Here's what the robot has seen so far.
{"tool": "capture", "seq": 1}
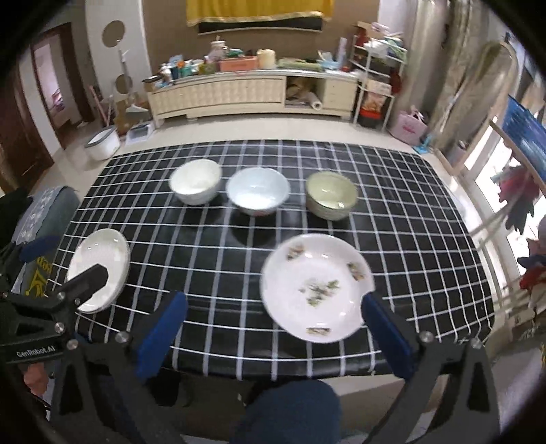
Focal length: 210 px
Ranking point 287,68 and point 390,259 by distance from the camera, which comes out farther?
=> point 287,68
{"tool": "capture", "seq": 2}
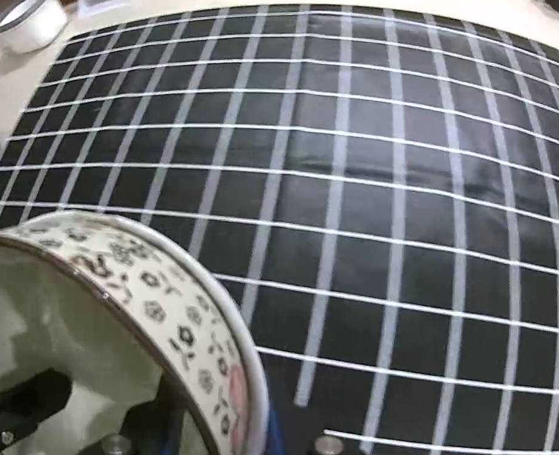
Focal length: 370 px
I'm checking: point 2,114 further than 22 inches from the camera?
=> yes
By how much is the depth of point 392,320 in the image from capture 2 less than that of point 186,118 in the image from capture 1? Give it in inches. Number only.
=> 52.4
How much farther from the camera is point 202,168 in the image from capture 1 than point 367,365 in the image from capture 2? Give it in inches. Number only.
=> 7.9
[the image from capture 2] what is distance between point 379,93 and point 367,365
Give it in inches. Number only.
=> 9.5
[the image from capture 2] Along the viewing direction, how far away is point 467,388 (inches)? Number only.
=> 8.5
